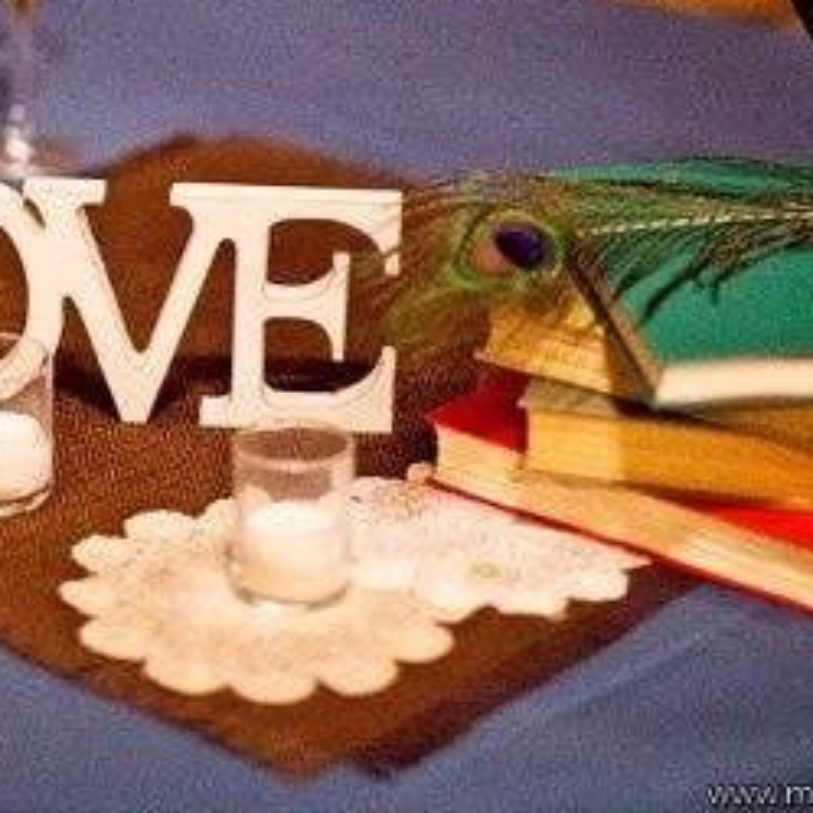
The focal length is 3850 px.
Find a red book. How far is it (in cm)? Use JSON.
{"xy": [759, 533], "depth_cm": 165.8}
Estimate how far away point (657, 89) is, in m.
2.366
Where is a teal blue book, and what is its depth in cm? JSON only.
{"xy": [801, 328], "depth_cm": 166.1}
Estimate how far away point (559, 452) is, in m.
1.711
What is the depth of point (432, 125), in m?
2.300
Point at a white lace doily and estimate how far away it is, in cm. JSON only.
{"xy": [347, 635], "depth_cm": 162.3}
